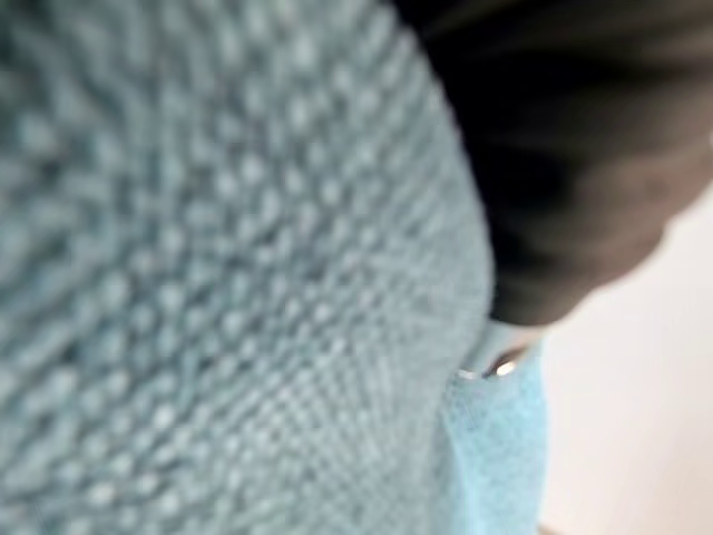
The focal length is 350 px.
The distance separating the surface at <266, 213> and the surface at <282, 314> is roughly 1.7 cm.
The distance separating the surface at <234, 252> and the surface at <296, 22> is roughly 3.8 cm.
The distance separating the surface at <502, 264> and the surface at <528, 482> is roughly 9.7 cm.
Relative to the camera, the surface at <266, 213> sits at a depth of 5.6 cm.
The camera is separated from the surface at <528, 482> by 12.7 cm.
The distance between the lens and the surface at <296, 22> is 5.2 cm.
